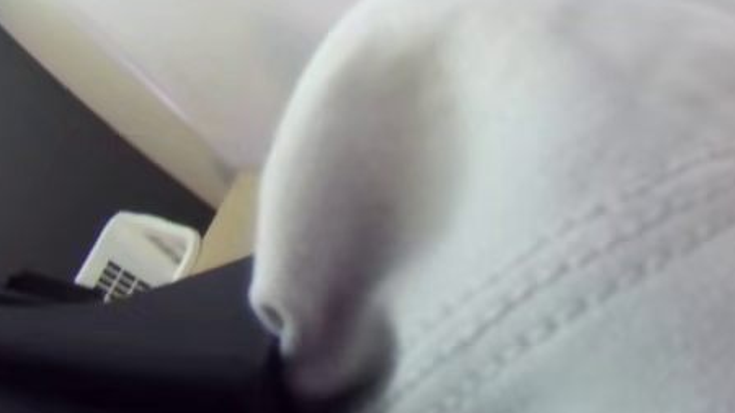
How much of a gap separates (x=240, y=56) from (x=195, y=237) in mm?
303

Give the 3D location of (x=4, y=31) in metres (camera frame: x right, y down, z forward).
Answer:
(-1.098, -0.464, 1.366)

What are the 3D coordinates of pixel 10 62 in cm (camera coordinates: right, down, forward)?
(-107.3, -37.5, 139.4)

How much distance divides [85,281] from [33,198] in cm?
58.1

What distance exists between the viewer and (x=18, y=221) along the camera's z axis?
4.785ft

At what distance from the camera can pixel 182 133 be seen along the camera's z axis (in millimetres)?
1340

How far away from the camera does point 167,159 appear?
161.8 cm

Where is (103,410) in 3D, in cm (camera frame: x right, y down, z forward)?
(-2.3, 1.9, 4.3)

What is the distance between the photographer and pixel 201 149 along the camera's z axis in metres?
1.379

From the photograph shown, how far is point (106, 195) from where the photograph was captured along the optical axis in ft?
5.478

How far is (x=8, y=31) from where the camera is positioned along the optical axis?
53.98 inches

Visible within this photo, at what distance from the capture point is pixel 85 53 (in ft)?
3.885

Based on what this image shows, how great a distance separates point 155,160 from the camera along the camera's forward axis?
1716 millimetres

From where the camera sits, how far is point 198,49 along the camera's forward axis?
0.904 m

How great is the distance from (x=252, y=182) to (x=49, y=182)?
39.43 inches
